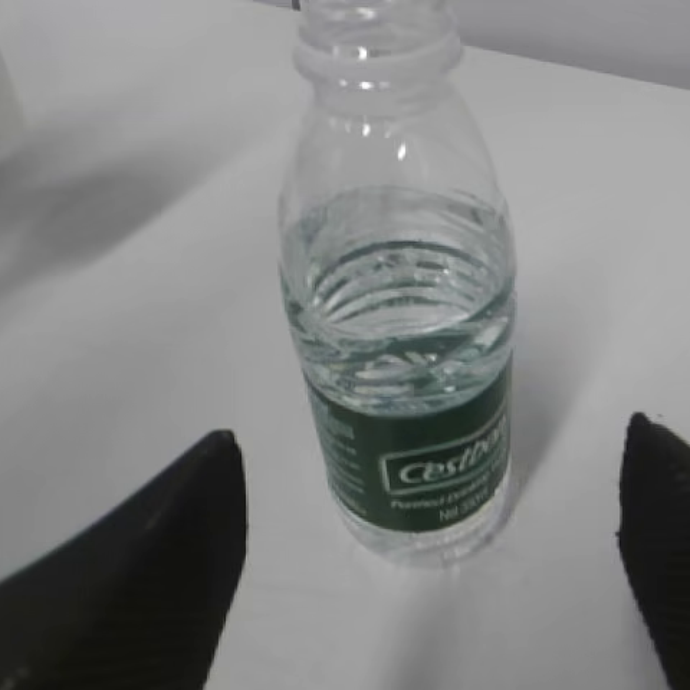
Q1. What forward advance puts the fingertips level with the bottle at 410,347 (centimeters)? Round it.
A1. 5 centimeters.

